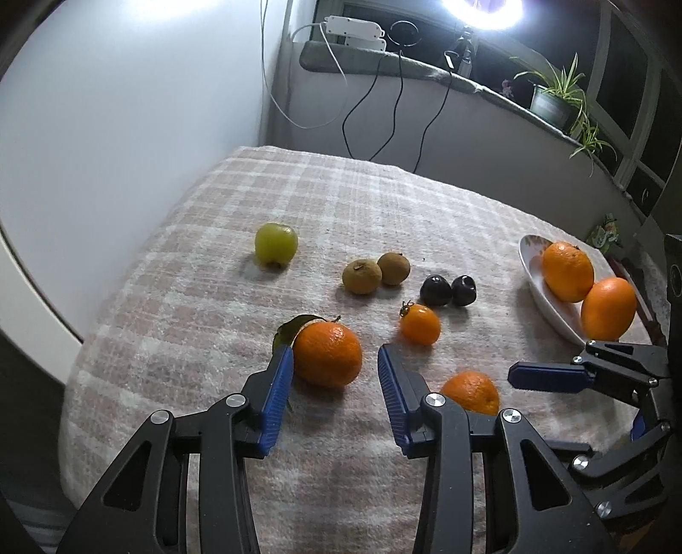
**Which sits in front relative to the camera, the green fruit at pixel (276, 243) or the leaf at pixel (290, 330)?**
the leaf

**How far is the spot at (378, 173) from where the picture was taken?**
34.1 cm

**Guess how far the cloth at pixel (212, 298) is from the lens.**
16.7 cm

